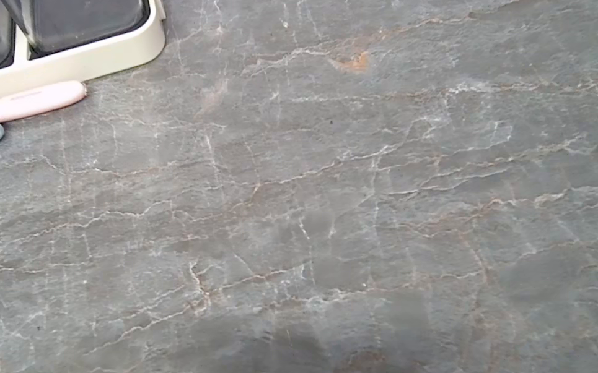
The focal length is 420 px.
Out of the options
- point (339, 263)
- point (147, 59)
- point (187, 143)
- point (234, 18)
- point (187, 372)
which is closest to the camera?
point (187, 372)

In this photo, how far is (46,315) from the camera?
165 mm

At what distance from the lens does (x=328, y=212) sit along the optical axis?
0.20 meters

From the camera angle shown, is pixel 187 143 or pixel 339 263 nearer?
pixel 339 263

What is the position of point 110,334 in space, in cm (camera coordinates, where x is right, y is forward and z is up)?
(-8.1, 16.3, -5.9)

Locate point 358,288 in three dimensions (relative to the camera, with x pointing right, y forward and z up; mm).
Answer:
(24, 180, -41)

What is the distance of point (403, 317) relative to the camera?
0.573ft

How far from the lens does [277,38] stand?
0.833 ft

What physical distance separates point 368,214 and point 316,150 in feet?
0.13

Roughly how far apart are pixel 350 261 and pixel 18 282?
0.502 feet

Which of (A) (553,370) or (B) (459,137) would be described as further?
(B) (459,137)

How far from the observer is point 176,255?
183 mm

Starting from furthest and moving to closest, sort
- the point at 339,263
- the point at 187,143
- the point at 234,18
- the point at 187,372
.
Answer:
1. the point at 234,18
2. the point at 187,143
3. the point at 339,263
4. the point at 187,372

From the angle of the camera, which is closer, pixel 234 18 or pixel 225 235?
pixel 225 235

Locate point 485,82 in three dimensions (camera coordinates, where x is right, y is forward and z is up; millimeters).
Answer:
(91, 239, 46)

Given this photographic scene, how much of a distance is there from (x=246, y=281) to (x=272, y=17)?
156 mm

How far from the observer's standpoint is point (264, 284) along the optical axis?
0.18 metres

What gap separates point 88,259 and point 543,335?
0.19 meters

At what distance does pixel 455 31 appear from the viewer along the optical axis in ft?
0.84

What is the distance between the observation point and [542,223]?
19.9cm

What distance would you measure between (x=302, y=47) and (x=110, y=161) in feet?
0.40

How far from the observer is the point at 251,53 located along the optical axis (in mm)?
248

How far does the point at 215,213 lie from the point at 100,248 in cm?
5.7
